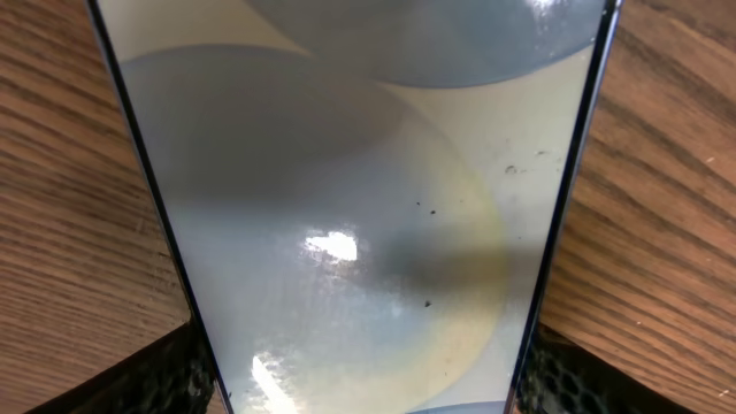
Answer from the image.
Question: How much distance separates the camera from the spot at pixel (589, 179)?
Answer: Estimated at 7.4 cm.

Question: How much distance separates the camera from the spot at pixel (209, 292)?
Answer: Estimated at 8.5 cm.

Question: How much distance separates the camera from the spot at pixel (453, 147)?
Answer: Estimated at 6.8 cm.

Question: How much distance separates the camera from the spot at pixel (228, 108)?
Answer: Estimated at 6.6 cm.

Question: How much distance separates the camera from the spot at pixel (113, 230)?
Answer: Estimated at 8.2 cm.

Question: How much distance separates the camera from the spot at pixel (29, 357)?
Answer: Estimated at 10.3 cm.

